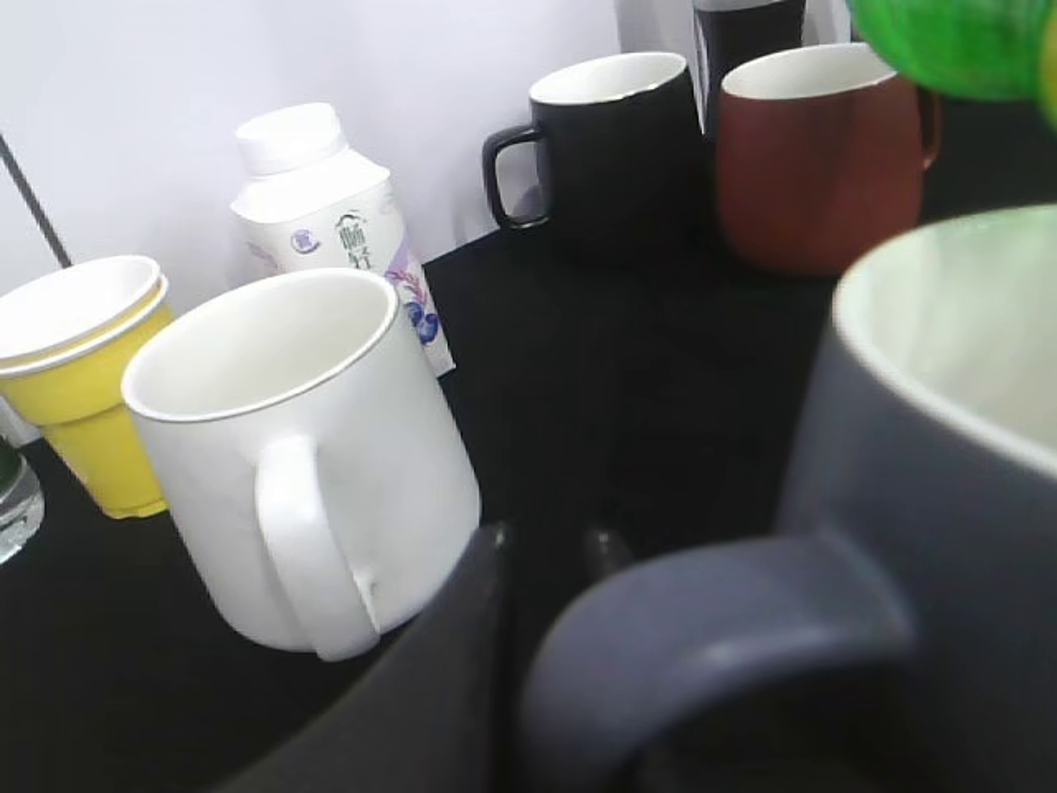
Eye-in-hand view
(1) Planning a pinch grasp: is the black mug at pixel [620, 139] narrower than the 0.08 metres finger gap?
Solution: no
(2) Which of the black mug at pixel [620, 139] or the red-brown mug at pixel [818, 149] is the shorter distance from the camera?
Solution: the red-brown mug
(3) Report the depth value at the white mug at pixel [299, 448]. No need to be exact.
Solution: 20 centimetres
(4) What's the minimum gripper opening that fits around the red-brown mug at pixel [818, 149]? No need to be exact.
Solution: 10 centimetres
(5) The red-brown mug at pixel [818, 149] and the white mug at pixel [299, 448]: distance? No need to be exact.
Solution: 25 centimetres
